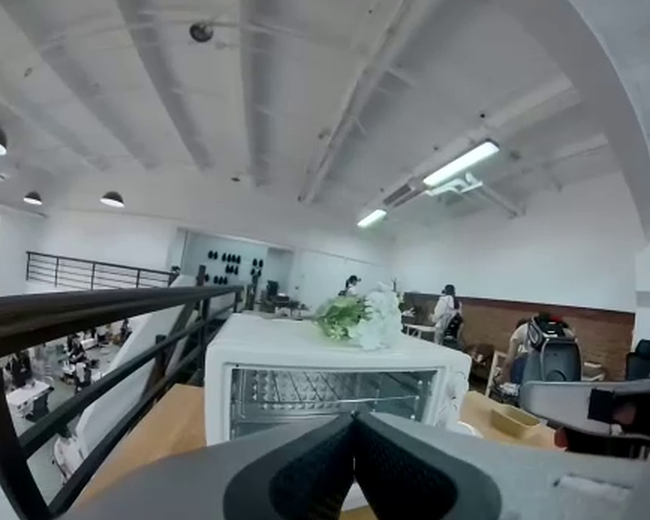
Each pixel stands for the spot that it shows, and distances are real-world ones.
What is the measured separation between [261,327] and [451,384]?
1.107ft

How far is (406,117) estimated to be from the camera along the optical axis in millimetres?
2695

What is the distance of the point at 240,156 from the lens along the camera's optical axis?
4.764m

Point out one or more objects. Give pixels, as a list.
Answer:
- wire rack (327, 390)

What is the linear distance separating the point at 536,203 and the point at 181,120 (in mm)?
6091

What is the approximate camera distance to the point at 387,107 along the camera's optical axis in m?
2.642

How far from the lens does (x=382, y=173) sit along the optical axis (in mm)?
4107

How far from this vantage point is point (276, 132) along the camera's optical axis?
382.0cm

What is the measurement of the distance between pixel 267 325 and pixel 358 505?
33.2 cm

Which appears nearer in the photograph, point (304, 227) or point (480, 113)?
point (480, 113)

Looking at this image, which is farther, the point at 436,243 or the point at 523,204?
the point at 436,243

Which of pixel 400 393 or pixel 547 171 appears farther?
pixel 547 171

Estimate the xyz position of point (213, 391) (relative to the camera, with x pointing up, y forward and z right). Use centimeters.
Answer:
(-13.9, 21.2, -12.7)

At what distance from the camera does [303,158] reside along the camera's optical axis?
4.410m

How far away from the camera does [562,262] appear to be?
6.541 ft

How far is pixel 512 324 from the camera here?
8.165ft

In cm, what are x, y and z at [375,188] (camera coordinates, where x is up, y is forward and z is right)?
(154.5, 469.1, 103.1)

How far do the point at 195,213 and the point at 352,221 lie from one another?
13.160ft
